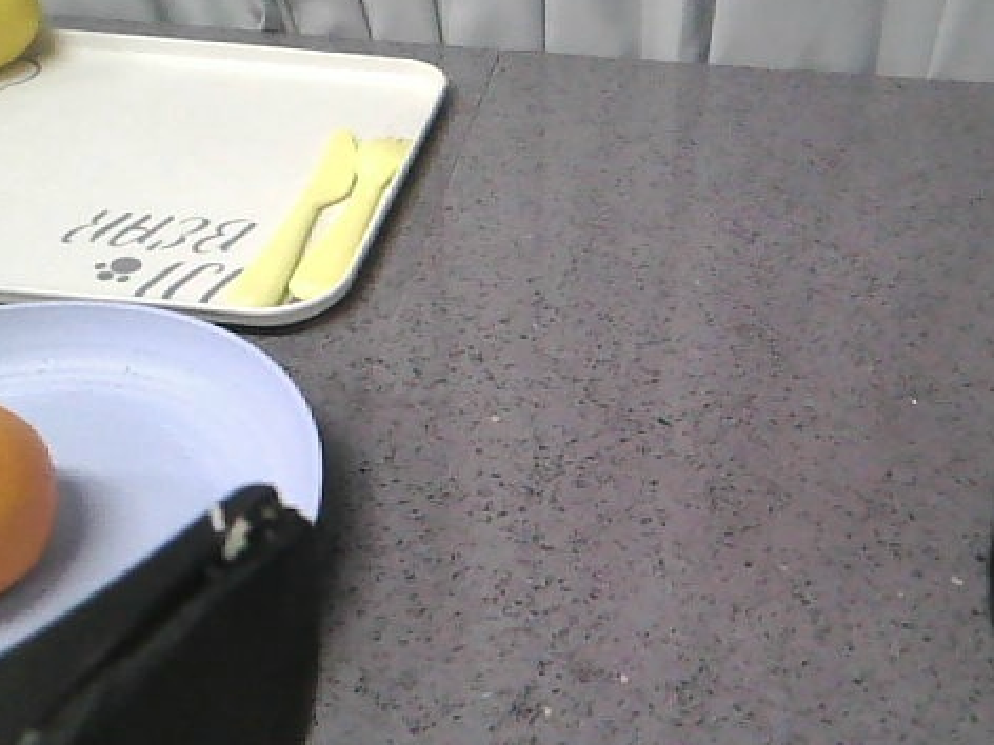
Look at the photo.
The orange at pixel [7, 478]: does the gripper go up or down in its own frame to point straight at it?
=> Down.
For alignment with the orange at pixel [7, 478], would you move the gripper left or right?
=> Left.
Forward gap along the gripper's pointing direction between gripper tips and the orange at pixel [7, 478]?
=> Approx. 174 millimeters.
